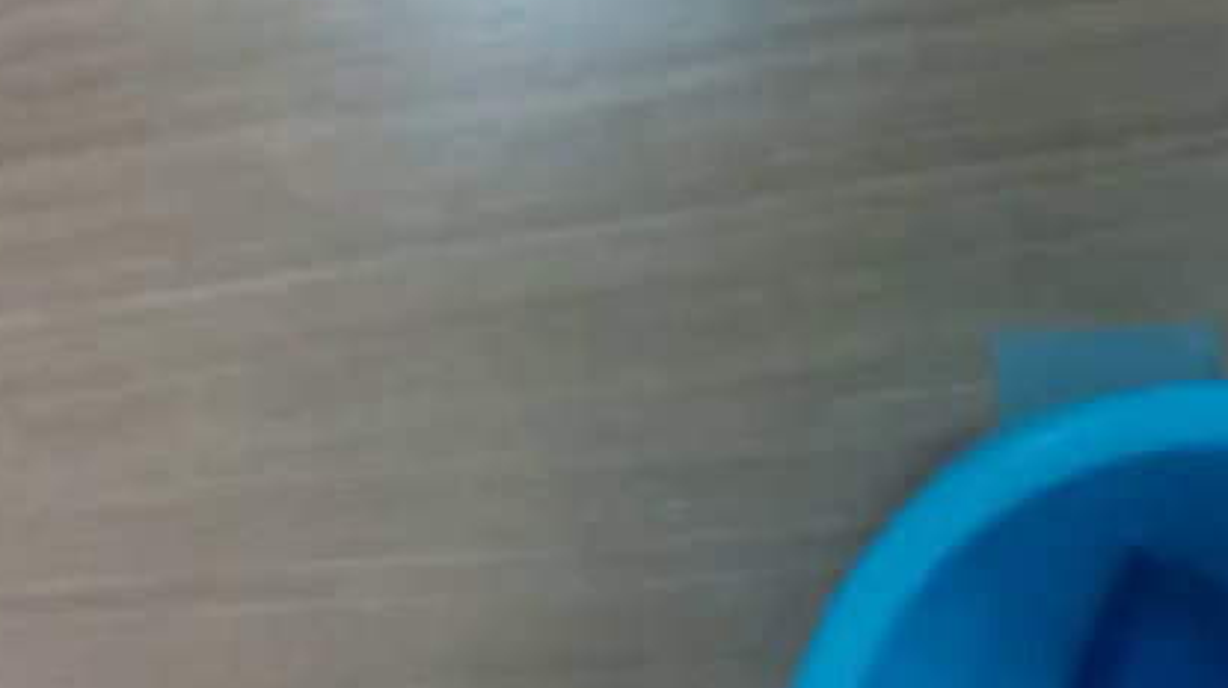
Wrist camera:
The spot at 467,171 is 0.0 centimeters above the table.
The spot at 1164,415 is 7.1 centimeters above the table.
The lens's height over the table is 26.9 centimeters.
